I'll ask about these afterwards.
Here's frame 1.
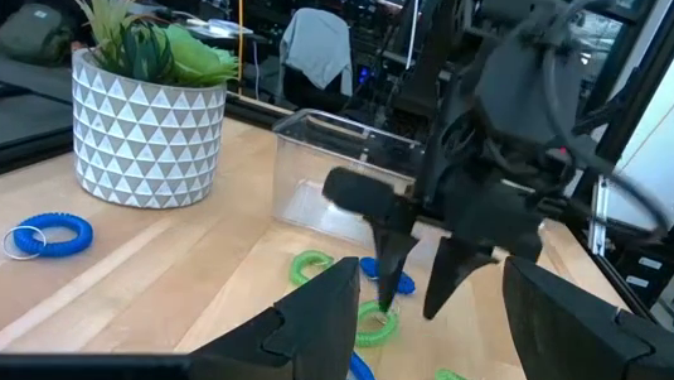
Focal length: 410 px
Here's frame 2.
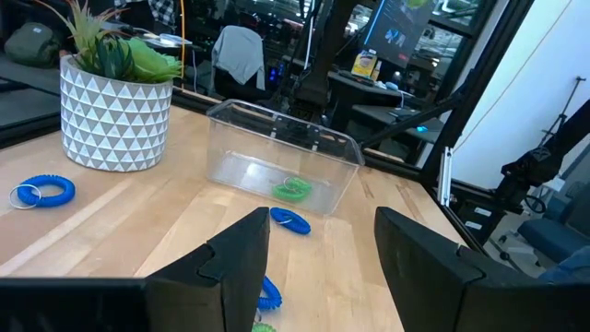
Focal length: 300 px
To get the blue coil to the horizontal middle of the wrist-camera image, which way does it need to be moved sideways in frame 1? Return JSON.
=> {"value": "right"}
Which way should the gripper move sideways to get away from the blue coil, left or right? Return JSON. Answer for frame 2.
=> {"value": "right"}
